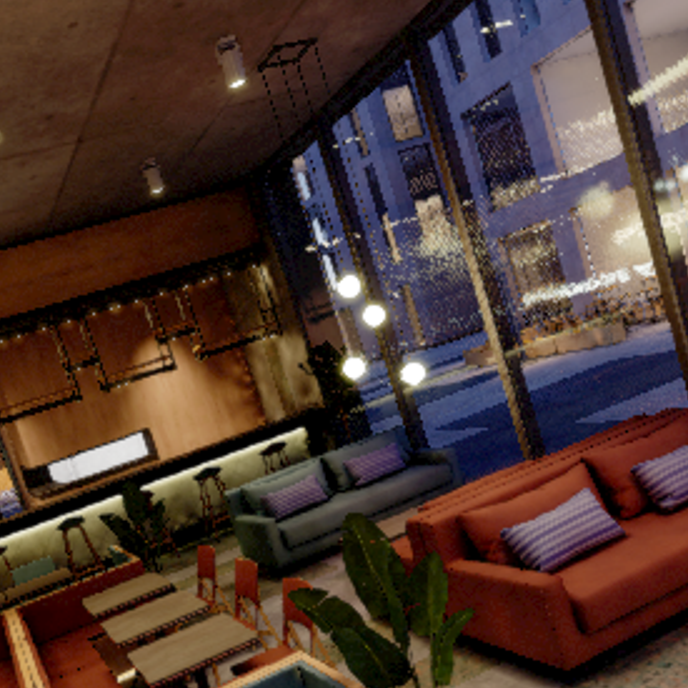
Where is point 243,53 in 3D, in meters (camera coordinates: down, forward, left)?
(-2.37, 7.07, 0.90)

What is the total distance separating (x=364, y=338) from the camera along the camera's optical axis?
171 feet

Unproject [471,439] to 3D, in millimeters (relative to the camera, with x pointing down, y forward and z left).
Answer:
(1782, 14734, -2174)

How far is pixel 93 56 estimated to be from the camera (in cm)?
594

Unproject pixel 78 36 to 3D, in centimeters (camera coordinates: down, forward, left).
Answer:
(-205, 555, 183)

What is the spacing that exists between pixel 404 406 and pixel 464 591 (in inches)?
196

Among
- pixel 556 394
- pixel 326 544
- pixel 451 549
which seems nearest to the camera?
pixel 451 549

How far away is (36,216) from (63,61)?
404 centimetres

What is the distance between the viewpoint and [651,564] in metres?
4.54

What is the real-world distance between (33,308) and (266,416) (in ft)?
15.5

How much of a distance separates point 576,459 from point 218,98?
15.5 feet

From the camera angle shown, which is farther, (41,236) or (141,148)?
(41,236)

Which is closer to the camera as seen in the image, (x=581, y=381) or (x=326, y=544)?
(x=326, y=544)

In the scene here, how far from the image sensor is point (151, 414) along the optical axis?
12.8m

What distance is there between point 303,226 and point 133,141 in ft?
13.1

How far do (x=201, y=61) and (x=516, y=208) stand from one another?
88.8ft

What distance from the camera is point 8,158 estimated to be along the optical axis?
7.24m

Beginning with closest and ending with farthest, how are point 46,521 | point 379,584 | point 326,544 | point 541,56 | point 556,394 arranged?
point 379,584, point 326,544, point 46,521, point 556,394, point 541,56

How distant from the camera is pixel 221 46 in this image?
6599 millimetres

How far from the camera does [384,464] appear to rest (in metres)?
8.96

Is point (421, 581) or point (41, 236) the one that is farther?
point (41, 236)

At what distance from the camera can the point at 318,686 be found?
131 inches

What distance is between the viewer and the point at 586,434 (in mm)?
12394
